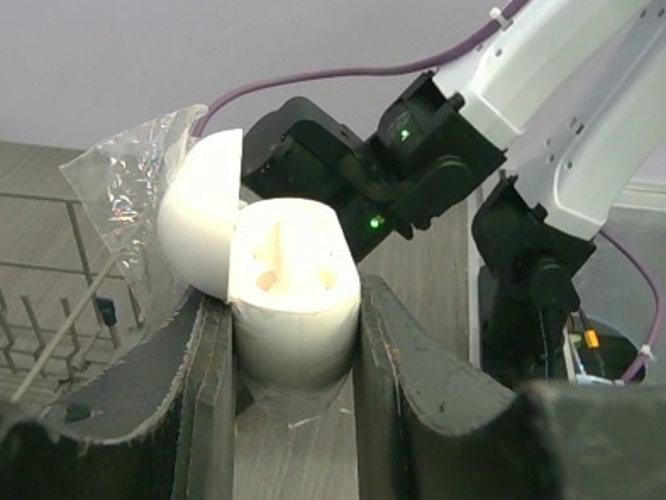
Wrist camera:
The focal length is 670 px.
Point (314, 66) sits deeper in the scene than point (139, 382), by 708 millimetres.
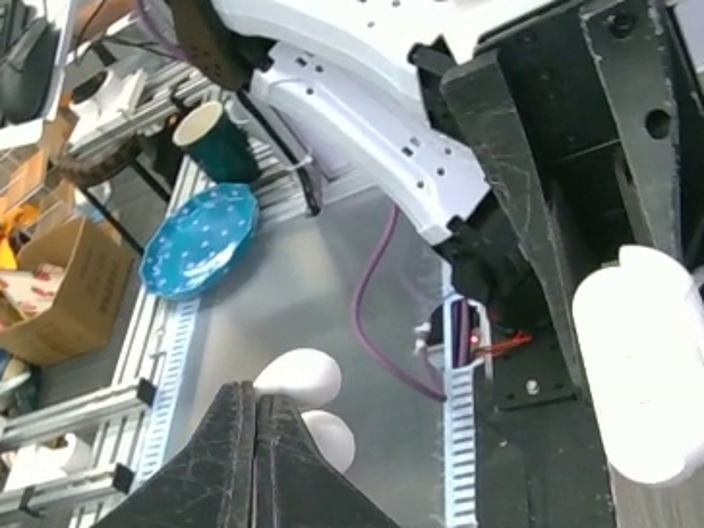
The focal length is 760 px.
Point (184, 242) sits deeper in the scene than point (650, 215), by 807 millimetres.
